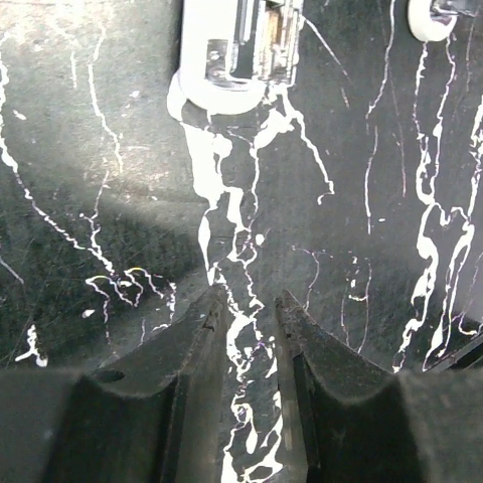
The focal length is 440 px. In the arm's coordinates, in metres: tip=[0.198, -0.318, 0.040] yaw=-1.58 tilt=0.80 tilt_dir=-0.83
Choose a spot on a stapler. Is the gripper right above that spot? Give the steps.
Stapler: pixel (240, 32)
Going straight down, the gripper lands at: (207, 270)
Error right in the image: about 0.012 m
Error up in the image: about 0.084 m
Image right, in the arm's axes = (cos(yaw), sin(yaw)) = (cos(-1.58), sin(-1.58)) = (-0.009, -1.000)
Image up, in the arm's axes = (-sin(yaw), cos(yaw)) = (1.000, -0.009)
Move = error right * image right + error up * image up = 0.012 * (-0.009, -1.000) + 0.084 * (1.000, -0.009) = (0.084, -0.013) m
New position = tip + move = (0.198, -0.318) + (0.084, -0.013) = (0.282, -0.331) m
Distance to move = sqrt(0.084^2 + (-0.013)^2) = 0.085 m
Lined up (within 0.02 m)? 0.085 >= 0.02, so no
